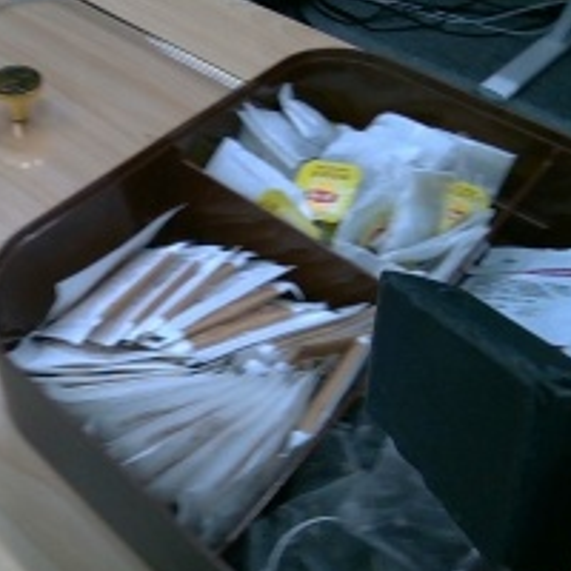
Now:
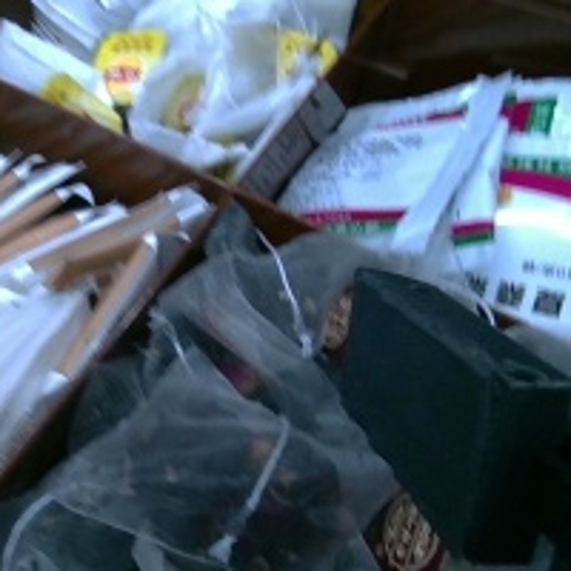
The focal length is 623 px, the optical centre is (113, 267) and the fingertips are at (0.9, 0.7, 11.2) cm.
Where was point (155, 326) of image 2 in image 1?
[370, 408]
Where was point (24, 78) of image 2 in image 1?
[245, 188]
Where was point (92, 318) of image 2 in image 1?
[319, 393]
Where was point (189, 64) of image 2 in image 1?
[384, 199]
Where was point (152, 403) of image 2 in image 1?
[382, 467]
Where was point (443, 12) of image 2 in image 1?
out of view
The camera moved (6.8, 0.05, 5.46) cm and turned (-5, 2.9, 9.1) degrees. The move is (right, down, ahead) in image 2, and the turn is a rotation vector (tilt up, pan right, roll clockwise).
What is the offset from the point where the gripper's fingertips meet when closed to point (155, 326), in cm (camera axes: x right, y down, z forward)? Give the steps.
Match in image 1: (370, 408)
Lens distortion: small
Corrected for the turn = (370, 408) rotated by (5, -2.9, -9.1) degrees = (345, 312)
Disparity in x = 345 - 155 = 190 px
Pixels from centre = 345 - 113 = 232 px
Depth = (focal length * move right - pixels from centre * move ahead) / disparity = (623 * 6.8 - 232 * 5.46) / 190 = (4236.4 - 1266.72) / 190 = 2969.68 / 190 = 15.6 cm
Right of the camera = (x - centre x) * depth / focal length = (155 - 113) * 15.6 / 623 = 1.1 cm
Down from the camera = (y - centre y) * depth / focal length = (326 - 267) * 15.6 / 623 = 1.5 cm
From the fingertips = (right, down, depth) - fingertips = (1.1, 1.5, 15.6) - (0.9, 0.7, 11.2) = (0.2, 0.8, 4.4) cm
Is that point where the fingertips would close? no
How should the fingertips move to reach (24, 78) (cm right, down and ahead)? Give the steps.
Match in image 1: (245, 188)
Lens distortion: small
Corrected for the turn = (245, 188) rotated by (5, -2.9, -9.1) degrees = (196, 115)
Disparity in x = 196 - 24 = 172 px
Pixels from centre = 196 - 113 = 83 px
Depth = (focal length * move right - pixels from centre * move ahead) / disparity = (623 * 6.8 - 83 * 5.46) / 172 = (4236.4 - 453.18) / 172 = 3783.22 / 172 = 22.0 cm
Right of the camera = (x - centre x) * depth / focal length = (24 - 113) * 22.0 / 623 = -3.1 cm
Down from the camera = (y - centre y) * depth / focal length = (78 - 267) * 22.0 / 623 = -6.7 cm
From the fingertips = (right, down, depth) - fingertips = (-3.1, -6.7, 22.0) - (0.9, 0.7, 11.2) = (-4.0, -7.4, 10.8) cm
Is that point where the fingertips would close? no
